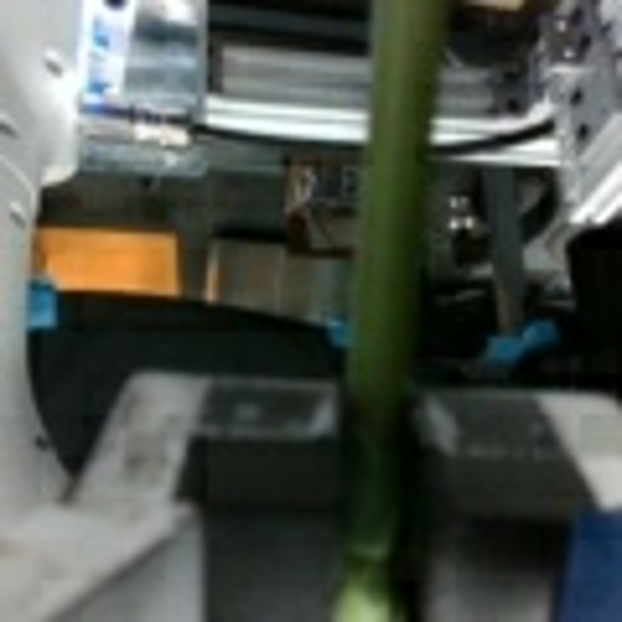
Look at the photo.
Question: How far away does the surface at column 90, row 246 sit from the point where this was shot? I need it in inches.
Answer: Roughly 86.3 inches

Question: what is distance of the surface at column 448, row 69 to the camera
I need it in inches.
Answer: Roughly 23.8 inches

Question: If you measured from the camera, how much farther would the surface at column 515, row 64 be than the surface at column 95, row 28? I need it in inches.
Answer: Roughly 6.6 inches

